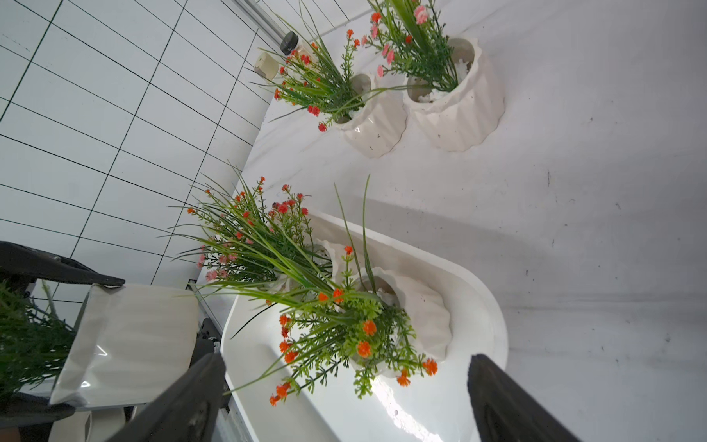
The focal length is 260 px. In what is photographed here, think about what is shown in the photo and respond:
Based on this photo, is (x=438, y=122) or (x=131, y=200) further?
(x=131, y=200)

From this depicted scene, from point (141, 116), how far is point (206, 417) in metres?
0.78

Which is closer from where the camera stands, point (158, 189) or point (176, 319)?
point (176, 319)

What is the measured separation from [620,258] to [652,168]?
0.07m

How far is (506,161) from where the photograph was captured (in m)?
0.28

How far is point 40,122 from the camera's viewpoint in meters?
0.52

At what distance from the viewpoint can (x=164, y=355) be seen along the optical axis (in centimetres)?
21.6

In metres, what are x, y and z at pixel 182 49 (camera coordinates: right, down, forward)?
(-0.441, -0.411, 0.655)

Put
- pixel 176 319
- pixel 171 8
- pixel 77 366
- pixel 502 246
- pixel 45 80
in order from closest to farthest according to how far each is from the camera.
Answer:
pixel 77 366, pixel 176 319, pixel 502 246, pixel 45 80, pixel 171 8

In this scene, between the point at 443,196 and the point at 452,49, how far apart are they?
143 millimetres

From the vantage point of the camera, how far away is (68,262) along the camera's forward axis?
0.22 m

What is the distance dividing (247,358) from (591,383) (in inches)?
15.60

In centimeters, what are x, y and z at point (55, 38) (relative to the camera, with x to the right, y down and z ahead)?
(-60.9, -34.7, 50.9)

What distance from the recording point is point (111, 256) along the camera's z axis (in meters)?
0.64

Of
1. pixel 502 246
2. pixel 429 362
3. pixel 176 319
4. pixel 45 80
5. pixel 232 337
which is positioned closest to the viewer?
pixel 429 362

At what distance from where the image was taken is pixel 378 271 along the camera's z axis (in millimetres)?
242

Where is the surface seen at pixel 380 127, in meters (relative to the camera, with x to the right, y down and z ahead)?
(0.036, -0.120, 0.361)

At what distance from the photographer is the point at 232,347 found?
1.299ft

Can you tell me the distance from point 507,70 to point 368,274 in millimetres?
282

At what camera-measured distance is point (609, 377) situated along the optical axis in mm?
190

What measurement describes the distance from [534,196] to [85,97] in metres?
0.85

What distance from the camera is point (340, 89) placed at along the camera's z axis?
0.33m

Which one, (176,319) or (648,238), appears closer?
(648,238)
